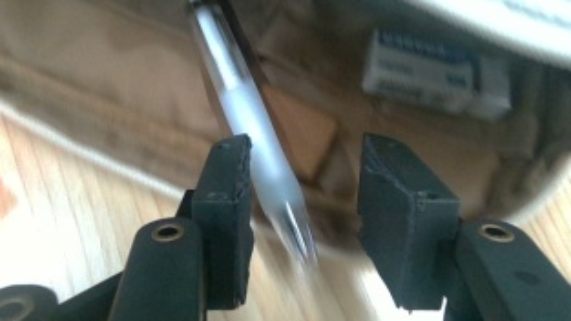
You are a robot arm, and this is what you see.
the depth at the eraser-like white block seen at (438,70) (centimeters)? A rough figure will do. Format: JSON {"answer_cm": 12}
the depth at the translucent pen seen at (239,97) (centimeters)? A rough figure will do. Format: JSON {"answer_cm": 11}
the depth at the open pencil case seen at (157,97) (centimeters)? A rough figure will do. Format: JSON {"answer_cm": 14}
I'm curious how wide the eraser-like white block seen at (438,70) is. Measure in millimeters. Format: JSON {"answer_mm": 21}
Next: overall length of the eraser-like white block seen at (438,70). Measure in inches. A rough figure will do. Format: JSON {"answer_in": 2}
